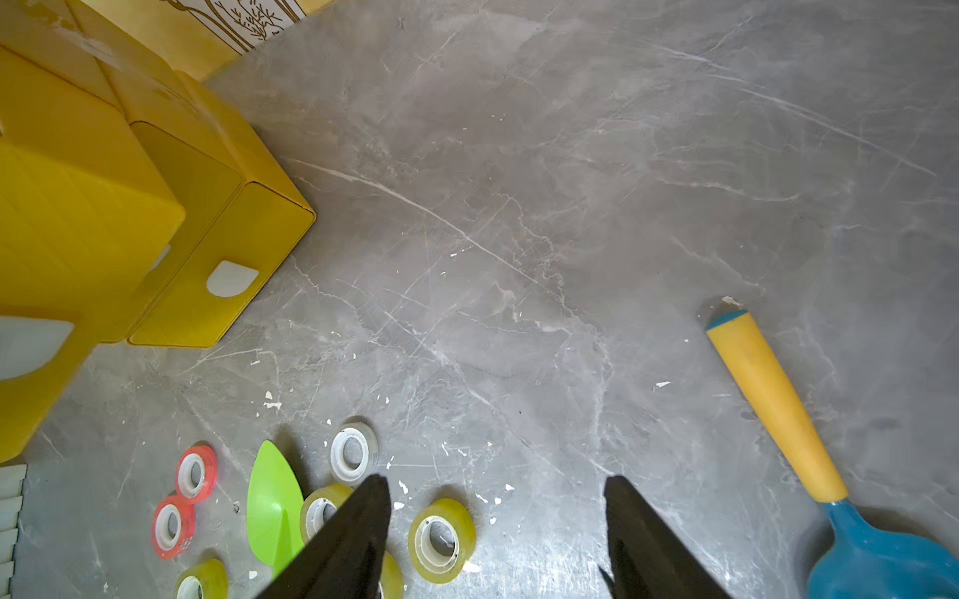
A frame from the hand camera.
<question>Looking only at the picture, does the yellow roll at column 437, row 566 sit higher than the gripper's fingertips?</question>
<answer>No</answer>
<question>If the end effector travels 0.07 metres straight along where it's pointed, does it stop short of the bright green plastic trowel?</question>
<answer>Yes</answer>
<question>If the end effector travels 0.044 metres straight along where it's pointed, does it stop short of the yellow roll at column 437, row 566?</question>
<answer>Yes</answer>
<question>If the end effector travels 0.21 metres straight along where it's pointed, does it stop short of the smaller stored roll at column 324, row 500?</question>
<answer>No</answer>
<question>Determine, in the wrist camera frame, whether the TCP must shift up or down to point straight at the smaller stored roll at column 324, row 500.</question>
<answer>down</answer>
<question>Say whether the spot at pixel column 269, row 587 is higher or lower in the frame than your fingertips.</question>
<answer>Lower</answer>
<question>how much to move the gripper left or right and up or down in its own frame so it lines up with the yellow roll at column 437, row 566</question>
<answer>0.038 metres left, 0.181 metres down</answer>
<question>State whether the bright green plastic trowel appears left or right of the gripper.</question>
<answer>left</answer>
